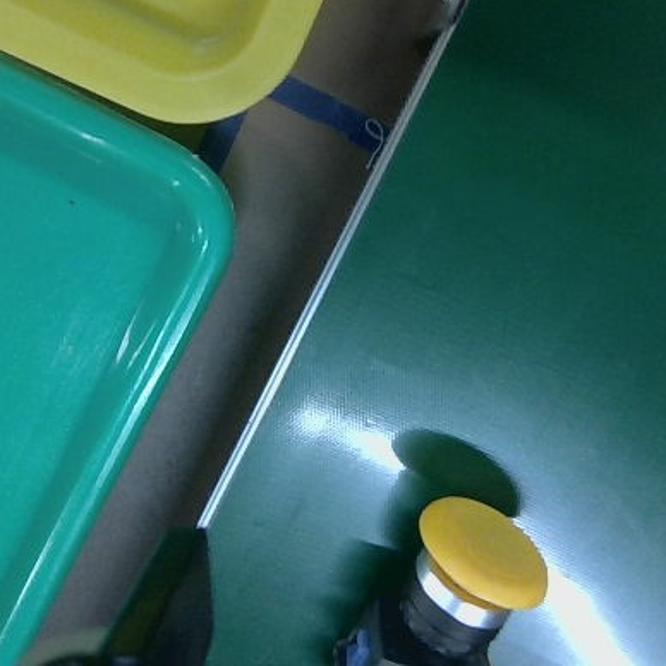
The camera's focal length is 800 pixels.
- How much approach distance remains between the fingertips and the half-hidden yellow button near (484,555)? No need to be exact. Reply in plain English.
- The axial distance from the jaws to the half-hidden yellow button near (484,555) is 5 cm.
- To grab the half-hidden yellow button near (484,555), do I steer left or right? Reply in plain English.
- To reach the half-hidden yellow button near (484,555), the hand has to go right.
